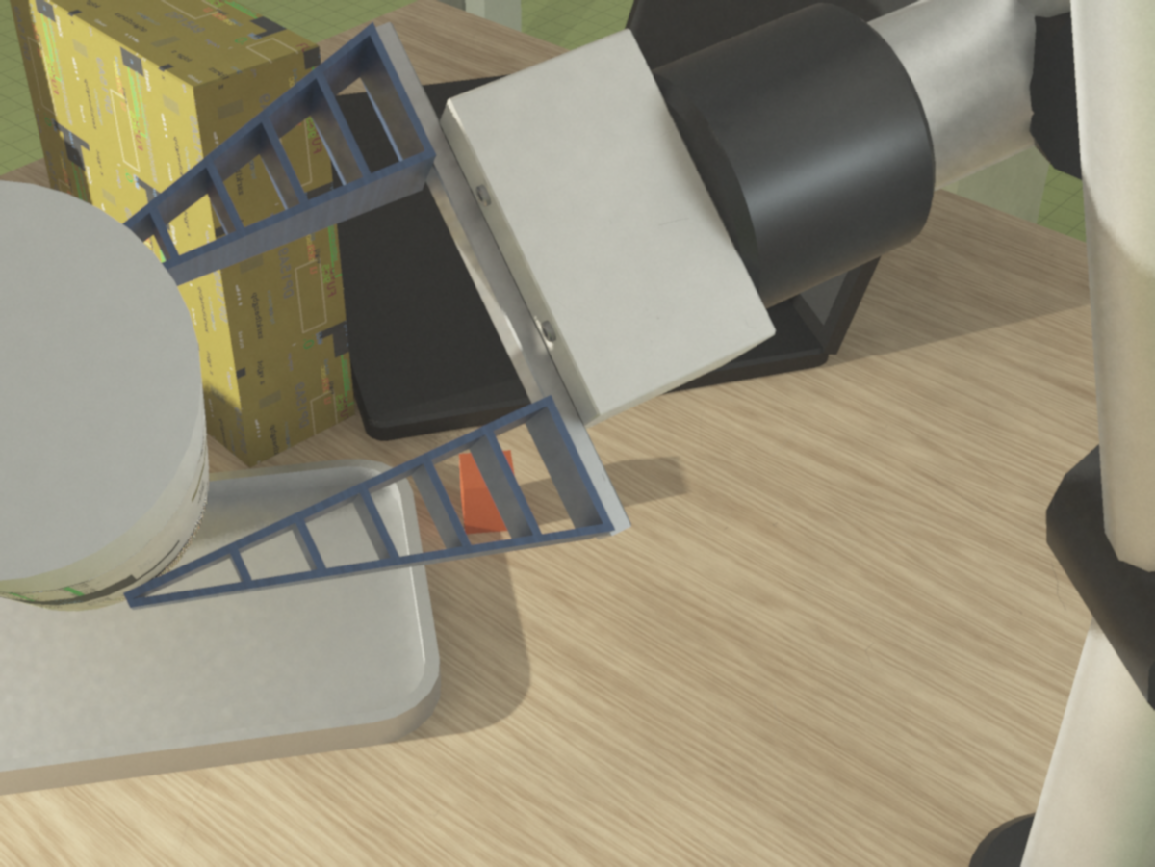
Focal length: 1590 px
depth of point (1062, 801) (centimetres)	49
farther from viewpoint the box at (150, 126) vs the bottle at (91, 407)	box
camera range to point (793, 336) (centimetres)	83
